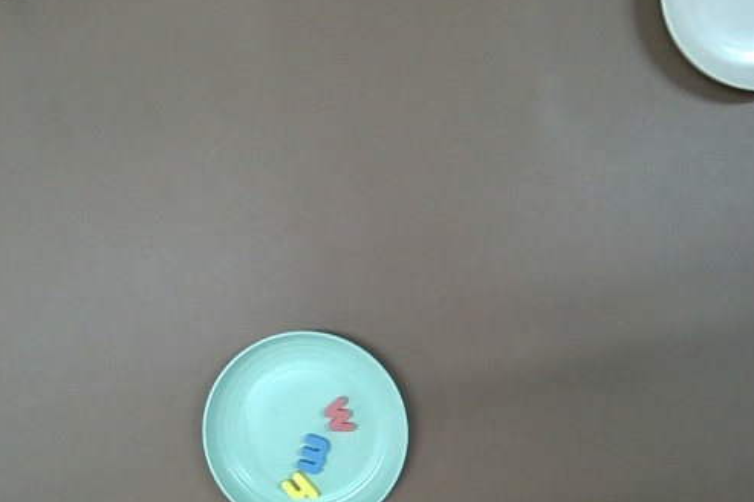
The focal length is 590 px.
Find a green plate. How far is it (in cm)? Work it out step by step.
Position in the image: (263, 415)
Endpoints: (202, 432), (409, 432)
Size in the image = 409 − 202 = 207 px
Real size ≈ 20.0 cm
Depth = focal length × real size / size in the image = 590 × 20.0 / 207 = 57.0 cm
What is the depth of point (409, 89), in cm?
57.1
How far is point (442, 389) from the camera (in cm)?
59.0
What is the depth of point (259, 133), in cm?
57.9
